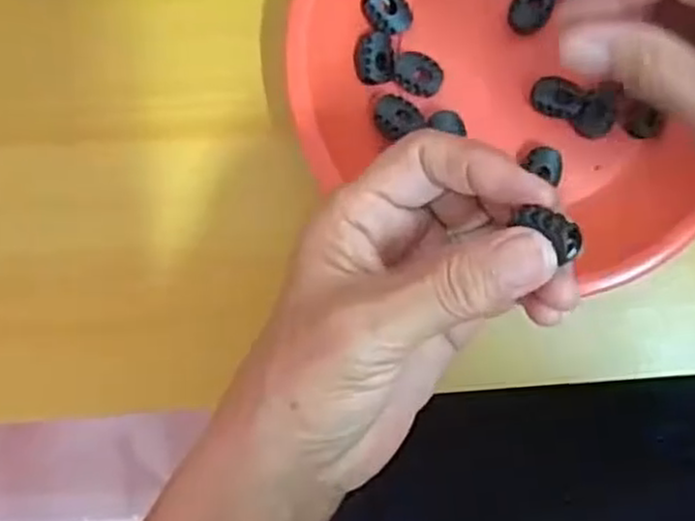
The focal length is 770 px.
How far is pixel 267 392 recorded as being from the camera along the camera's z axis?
24.8cm

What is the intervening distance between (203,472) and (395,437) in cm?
6.6

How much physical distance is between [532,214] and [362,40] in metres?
0.132

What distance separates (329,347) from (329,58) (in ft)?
0.445

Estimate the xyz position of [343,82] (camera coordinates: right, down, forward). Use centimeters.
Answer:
(-0.1, -7.5, 31.9)

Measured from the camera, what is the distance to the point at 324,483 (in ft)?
0.871

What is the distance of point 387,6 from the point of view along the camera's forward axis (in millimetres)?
319

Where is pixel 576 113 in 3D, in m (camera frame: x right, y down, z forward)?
(0.100, -0.064, 0.322)

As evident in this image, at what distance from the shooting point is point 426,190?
9.90 inches

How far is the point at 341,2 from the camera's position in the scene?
314 mm

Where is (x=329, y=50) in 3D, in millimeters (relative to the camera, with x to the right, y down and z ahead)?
(-7, -88, 315)

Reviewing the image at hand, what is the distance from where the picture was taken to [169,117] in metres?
0.340

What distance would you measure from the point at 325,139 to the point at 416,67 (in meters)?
0.053

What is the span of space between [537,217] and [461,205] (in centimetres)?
3.9

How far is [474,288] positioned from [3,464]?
2.883ft

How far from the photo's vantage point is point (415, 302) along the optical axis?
22.9 centimetres

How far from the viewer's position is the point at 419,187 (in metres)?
0.250

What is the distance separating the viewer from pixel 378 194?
0.825 ft
